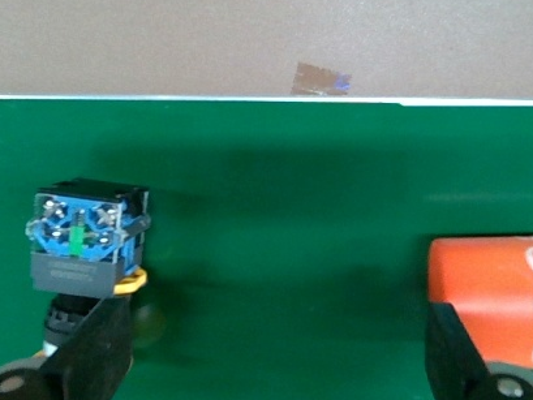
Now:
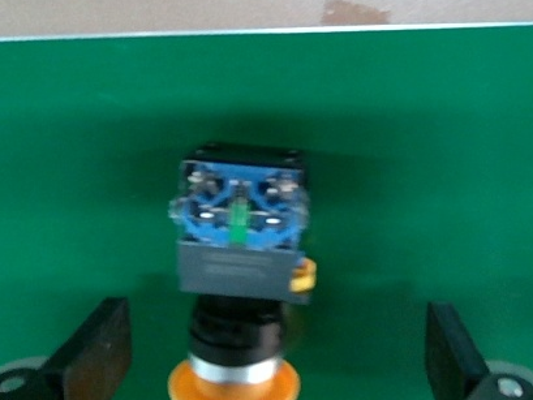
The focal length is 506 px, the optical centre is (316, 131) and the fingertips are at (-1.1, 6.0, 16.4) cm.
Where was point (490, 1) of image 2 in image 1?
[433, 70]
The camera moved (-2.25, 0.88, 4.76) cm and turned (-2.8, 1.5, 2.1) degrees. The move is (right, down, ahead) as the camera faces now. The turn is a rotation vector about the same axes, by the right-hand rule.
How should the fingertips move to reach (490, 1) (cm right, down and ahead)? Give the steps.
Same point in image 1: (433, 70)
Lens distortion: small
Corrected for the turn = (433, 70) rotated by (2.8, -1.5, -2.1) degrees = (417, 41)
Parallax in x = 417 - 490 = -73 px
Pixels from centre = 417 - 316 = 101 px
Depth = (focal length * move right - pixels from centre * move ahead) / parallax = (506 * (-2.25) - 101 * 4.76) / (-73) = (-1138.5 - 480.76) / (-73) = -1619.26 / (-73) = 22.2 cm
Right of the camera = (x - centre x) * depth / focal length = (490 - 316) * 22.2 / 506 = 7.6 cm
Down from the camera = (y - centre y) * depth / focal length = (1 - 131) * 22.2 / 506 = -5.7 cm
From the fingertips = (right, down, depth) - fingertips = (7.6, -5.7, 22.2) - (-1.1, 6.0, 16.4) = (8.7, -11.7, 5.8) cm
If I closed now, would that point be between the fingertips? no
